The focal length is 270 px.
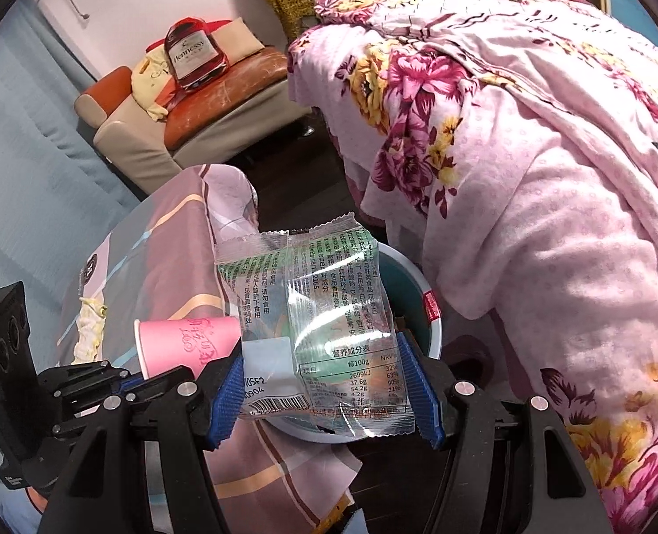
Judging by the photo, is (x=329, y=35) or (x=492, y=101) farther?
(x=329, y=35)

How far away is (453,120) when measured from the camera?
19.9 cm

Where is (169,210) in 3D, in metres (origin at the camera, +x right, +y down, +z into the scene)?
(-0.283, -0.100, 0.417)

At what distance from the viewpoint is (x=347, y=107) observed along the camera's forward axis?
14.44 inches

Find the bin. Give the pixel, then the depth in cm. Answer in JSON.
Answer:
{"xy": [433, 331], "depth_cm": 24.6}

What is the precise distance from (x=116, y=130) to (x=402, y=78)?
1.143 meters

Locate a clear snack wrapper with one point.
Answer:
(322, 318)

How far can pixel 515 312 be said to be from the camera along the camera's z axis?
0.185 metres

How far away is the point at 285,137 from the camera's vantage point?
124.8 cm

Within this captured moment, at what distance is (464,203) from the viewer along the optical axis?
0.200 m

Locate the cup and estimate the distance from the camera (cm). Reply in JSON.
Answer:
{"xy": [184, 343], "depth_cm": 16.8}

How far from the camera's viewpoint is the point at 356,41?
0.340m

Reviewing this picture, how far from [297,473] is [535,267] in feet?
1.014

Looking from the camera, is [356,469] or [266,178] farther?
[266,178]

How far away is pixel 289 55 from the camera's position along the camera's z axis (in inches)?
21.81

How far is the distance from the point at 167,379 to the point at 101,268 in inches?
19.68

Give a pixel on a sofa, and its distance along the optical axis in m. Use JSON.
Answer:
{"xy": [225, 101], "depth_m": 0.910}

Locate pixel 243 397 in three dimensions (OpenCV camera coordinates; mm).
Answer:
(-33, 51, 95)

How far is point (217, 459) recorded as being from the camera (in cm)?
19.8

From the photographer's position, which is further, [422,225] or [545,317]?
[422,225]

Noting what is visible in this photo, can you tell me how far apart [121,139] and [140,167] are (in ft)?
0.559

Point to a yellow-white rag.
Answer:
(87,331)
